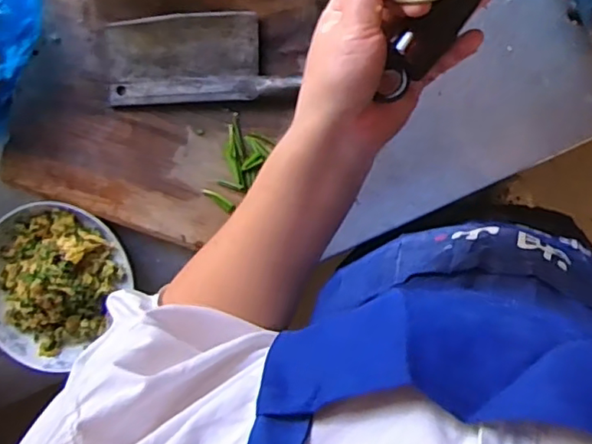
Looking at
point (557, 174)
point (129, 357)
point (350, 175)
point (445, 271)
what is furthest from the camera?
point (557, 174)

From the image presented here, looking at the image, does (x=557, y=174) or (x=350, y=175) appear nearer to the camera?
(x=350, y=175)

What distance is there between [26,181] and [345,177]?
1.520ft

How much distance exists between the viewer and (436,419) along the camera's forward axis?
0.792 ft

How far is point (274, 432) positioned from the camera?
249mm

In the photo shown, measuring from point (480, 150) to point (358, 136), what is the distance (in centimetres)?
30.5

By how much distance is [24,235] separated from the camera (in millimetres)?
704

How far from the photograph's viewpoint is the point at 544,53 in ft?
1.95

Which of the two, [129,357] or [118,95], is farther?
[118,95]

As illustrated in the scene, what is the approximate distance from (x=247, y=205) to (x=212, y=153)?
28.0cm

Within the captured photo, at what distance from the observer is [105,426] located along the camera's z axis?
0.28 metres

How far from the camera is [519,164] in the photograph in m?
0.61

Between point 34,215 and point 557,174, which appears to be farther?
point 557,174

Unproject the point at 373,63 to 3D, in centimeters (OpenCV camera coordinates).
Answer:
(4.6, -9.4, 33.8)

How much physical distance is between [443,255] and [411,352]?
27.3cm

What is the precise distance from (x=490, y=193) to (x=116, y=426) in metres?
1.15

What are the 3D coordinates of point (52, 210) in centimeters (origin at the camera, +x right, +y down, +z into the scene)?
(-27.8, -1.6, 69.3)

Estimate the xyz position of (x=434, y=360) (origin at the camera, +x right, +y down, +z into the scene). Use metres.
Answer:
(0.060, 0.059, 0.252)

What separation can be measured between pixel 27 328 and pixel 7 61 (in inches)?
12.11

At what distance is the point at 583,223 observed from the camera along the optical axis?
132.8cm

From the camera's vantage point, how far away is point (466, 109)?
23.91 inches

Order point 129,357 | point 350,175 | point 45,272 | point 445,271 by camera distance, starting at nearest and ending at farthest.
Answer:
1. point 129,357
2. point 350,175
3. point 445,271
4. point 45,272

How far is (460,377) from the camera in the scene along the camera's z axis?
0.25 m
